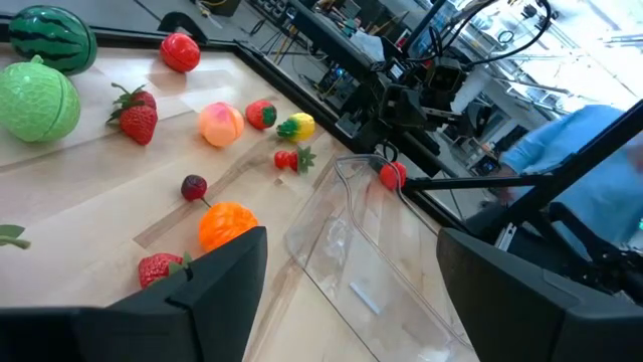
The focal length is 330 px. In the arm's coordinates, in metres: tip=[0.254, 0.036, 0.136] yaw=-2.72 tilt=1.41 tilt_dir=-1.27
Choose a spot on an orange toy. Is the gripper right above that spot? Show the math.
Orange toy: pixel (217, 222)
Where the gripper would land: below the image
Offset right in the image ≈ -0.027 m
Offset up in the image ≈ 0.111 m
Image right, in the arm's axes = (cos(yaw), sin(yaw)) = (cos(-2.72), sin(-2.72)) = (-0.912, -0.409)
Image up, in the arm's axes = (-sin(yaw), cos(yaw)) = (0.409, -0.912)
Move = offset right · image right + offset up · image up = -0.027 · (-0.912, -0.409) + 0.111 · (0.409, -0.912) = (0.070, -0.090) m
New position = tip + move = (0.254, 0.036) + (0.070, -0.090) = (0.324, -0.054) m
Length of the move = √(0.070² + (-0.090)²) = 0.114 m
Lined up (within 0.02 m)? 0.114 ≥ 0.02, so no
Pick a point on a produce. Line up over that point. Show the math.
Produce: pixel (50, 33)
Where the gripper would land: below the image
Offset right in the image ≈ -0.222 m
Offset up in the image ≈ 0.219 m
Image right, in the arm's axes = (cos(yaw), sin(yaw)) = (cos(-2.72), sin(-2.72)) = (-0.912, -0.409)
Image up, in the arm's axes = (-sin(yaw), cos(yaw)) = (0.409, -0.912)
Move = offset right · image right + offset up · image up = -0.222 · (-0.912, -0.409) + 0.219 · (0.409, -0.912) = (0.292, -0.109) m
New position = tip + move = (0.254, 0.036) + (0.292, -0.109) = (0.546, -0.073) m
Length of the move = √(0.292² + (-0.109)²) = 0.312 m
Already lined up (within 0.02 m)? 0.312 ≥ 0.02, so no
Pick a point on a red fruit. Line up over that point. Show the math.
Red fruit: pixel (155, 264)
Where the gripper would land: below the image
Offset right in the image ≈ -0.050 m
Offset up in the image ≈ 0.063 m
Image right, in the arm's axes = (cos(yaw), sin(yaw)) = (cos(-2.72), sin(-2.72)) = (-0.912, -0.409)
Image up, in the arm's axes = (-sin(yaw), cos(yaw)) = (0.409, -0.912)
Move = offset right · image right + offset up · image up = -0.050 · (-0.912, -0.409) + 0.063 · (0.409, -0.912) = (0.071, -0.037) m
New position = tip + move = (0.254, 0.036) + (0.071, -0.037) = (0.325, -0.001) m
Length of the move = √(0.071² + (-0.037)²) = 0.080 m
Already lined up (within 0.02 m)? 0.080 ≥ 0.02, so no
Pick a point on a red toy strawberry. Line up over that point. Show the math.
Red toy strawberry: pixel (297, 159)
Where the gripper would land: below the image
Offset right in the image ≈ 0.029 m
Offset up in the image ≈ 0.274 m
Image right, in the arm's axes = (cos(yaw), sin(yaw)) = (cos(-2.72), sin(-2.72)) = (-0.912, -0.409)
Image up, in the arm's axes = (-sin(yaw), cos(yaw)) = (0.409, -0.912)
Move = offset right · image right + offset up · image up = 0.029 · (-0.912, -0.409) + 0.274 · (0.409, -0.912) = (0.086, -0.262) m
New position = tip + move = (0.254, 0.036) + (0.086, -0.262) = (0.340, -0.226) m
Length of the move = √(0.086² + (-0.262)²) = 0.276 m
Already lined up (within 0.02 m)? 0.276 ≥ 0.02, so no
